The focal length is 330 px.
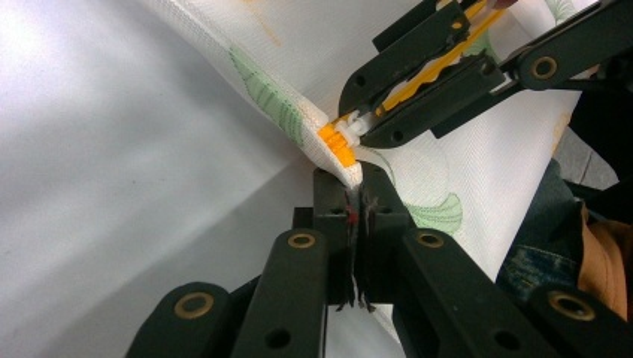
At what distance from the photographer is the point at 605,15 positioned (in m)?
0.08

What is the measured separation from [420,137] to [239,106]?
0.08 metres

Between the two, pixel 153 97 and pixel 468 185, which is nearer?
pixel 153 97

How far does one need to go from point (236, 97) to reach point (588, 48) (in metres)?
0.10

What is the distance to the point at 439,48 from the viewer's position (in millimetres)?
92

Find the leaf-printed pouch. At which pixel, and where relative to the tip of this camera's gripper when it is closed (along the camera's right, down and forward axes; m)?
(465,170), offset (0.060, -0.011, 0.039)

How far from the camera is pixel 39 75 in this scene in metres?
0.09

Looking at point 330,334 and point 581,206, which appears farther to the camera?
point 581,206

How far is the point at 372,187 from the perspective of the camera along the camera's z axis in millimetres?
87

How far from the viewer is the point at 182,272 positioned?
9.4cm

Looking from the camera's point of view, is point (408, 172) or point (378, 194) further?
point (408, 172)

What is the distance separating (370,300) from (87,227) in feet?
0.26

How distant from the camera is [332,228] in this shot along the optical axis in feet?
0.25

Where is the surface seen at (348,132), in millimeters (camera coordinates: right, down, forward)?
(9, -13, 90)

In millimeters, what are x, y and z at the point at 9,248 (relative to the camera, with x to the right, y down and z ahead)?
(-76, 17, 80)

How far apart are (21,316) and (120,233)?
1.06 inches

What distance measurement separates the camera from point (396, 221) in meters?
0.07

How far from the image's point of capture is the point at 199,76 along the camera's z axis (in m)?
0.11
